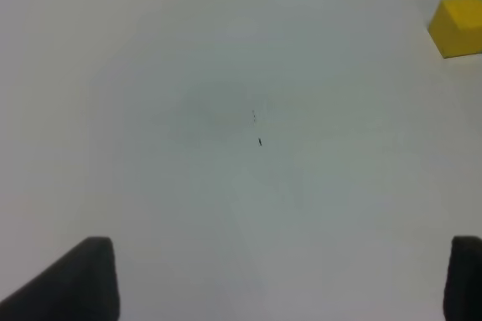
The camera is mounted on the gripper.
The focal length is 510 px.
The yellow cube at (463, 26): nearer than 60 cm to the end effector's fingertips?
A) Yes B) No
A)
